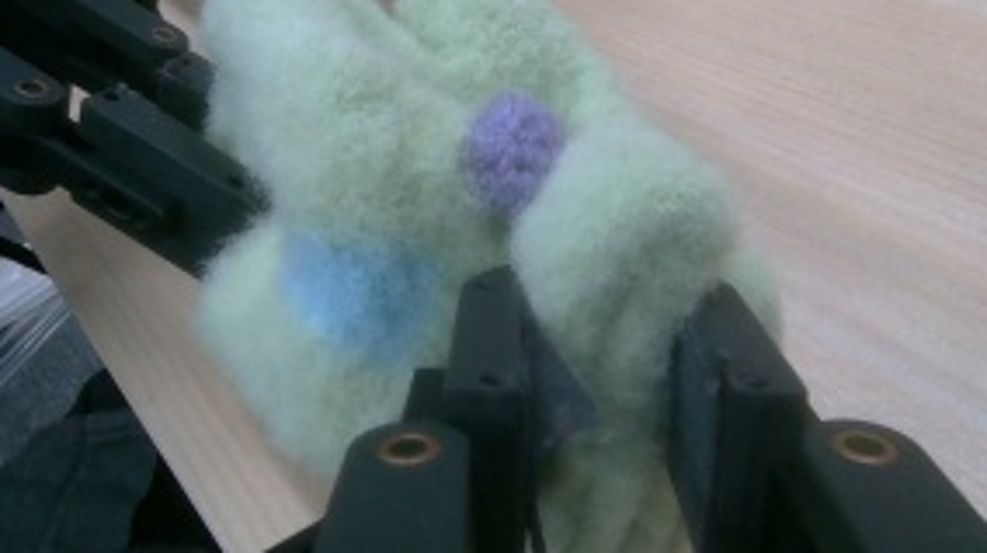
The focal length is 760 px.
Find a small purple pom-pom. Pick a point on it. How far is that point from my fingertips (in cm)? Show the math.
Where the fingertips would meet: at (579, 318), depth ≈ 11.2 cm
Small purple pom-pom: at (512, 144), depth ≈ 9.4 cm
Ahead = object depth − fingertip depth = 9.4 − 11.2 = -1.8 cm
Right of the fingertips ≈ -1.0 cm
Down from the fingertips ≈ -2.3 cm
Total distance = √(ahead² + right² + down²) = √((-1.8)² + (-1.0)² + (-2.3)²) = 3.1 cm
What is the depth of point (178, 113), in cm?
15.5
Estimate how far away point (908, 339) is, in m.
0.132
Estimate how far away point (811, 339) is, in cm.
13.9
